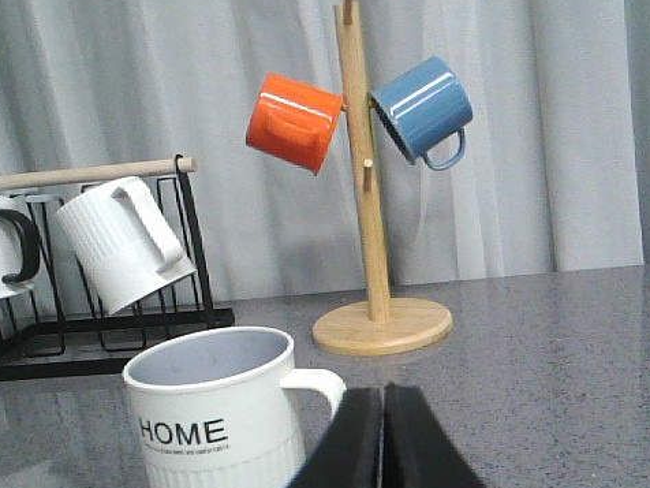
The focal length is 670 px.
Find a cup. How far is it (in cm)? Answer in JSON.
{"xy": [215, 420], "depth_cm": 30.3}
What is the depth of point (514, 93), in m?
0.736
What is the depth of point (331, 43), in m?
0.747
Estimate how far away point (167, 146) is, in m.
0.776
